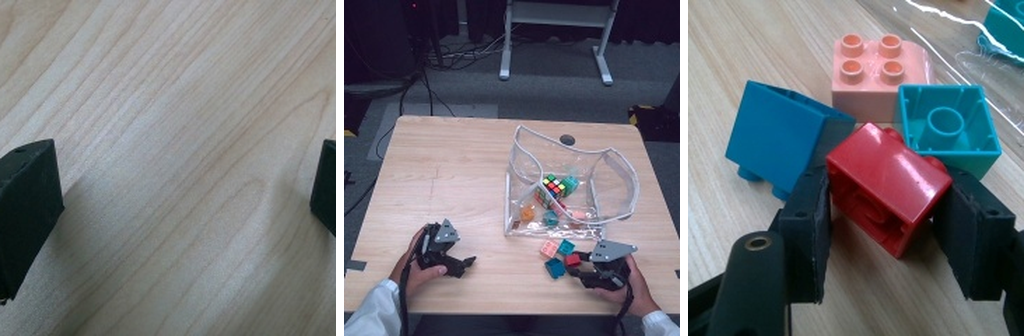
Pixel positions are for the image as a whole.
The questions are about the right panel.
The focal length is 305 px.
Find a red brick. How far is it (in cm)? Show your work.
Location: (887, 186)
Opposite edges: (833, 150), (927, 216)
Apparent size = √((927 - 833)² + (216 - 150)²) = 115 px
True size ≈ 2.8 cm
Depth = focal length · true size / apparent size = 305 · 2.8 / 115 = 7.4 cm
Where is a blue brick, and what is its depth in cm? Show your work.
Location: (774, 136)
Opposite edges: (758, 179), (801, 94)
Apparent size = √((801 - 758)² + (179 - 94)²) = 95 px
True size ≈ 3.2 cm
Depth = focal length · true size / apparent size = 305 · 3.2 / 95 = 10.3 cm
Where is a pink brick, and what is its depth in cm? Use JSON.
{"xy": [874, 66], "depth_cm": 12.3}
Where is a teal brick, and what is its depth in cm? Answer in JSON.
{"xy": [946, 126], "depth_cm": 11.3}
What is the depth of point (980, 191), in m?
0.075
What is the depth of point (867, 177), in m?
0.075
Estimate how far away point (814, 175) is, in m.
0.086
